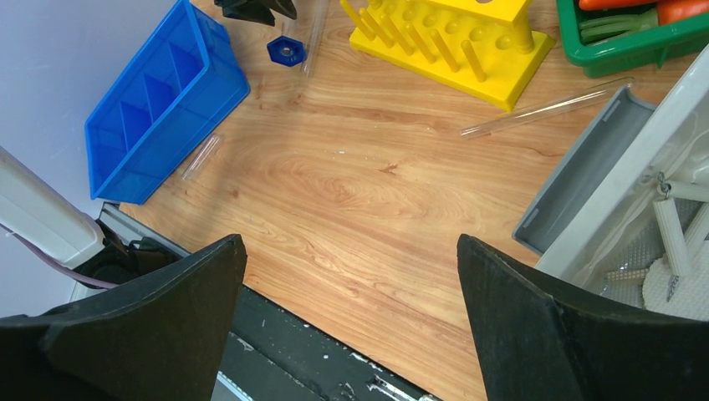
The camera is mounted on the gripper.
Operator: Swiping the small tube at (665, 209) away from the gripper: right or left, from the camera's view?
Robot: right
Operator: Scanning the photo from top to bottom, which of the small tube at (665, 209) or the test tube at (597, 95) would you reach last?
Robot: the small tube
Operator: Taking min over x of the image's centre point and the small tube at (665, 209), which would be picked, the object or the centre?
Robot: the centre
